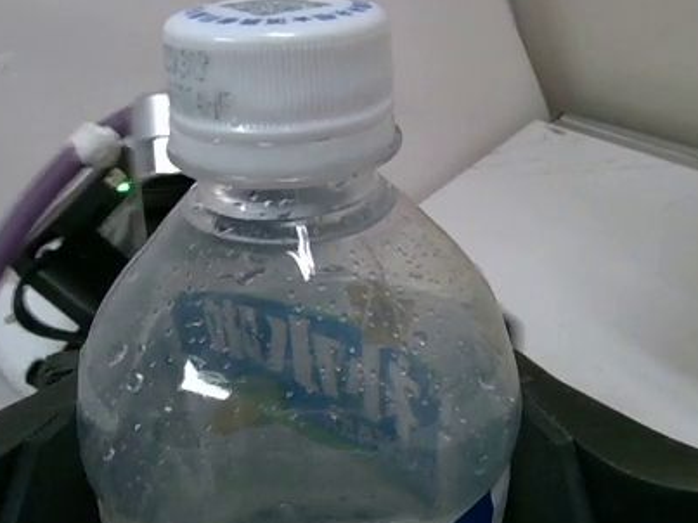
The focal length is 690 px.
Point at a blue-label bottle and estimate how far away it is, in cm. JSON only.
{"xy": [302, 400], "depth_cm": 8.1}
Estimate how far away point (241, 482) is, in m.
0.080
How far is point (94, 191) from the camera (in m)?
0.244
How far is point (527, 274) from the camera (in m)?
0.763
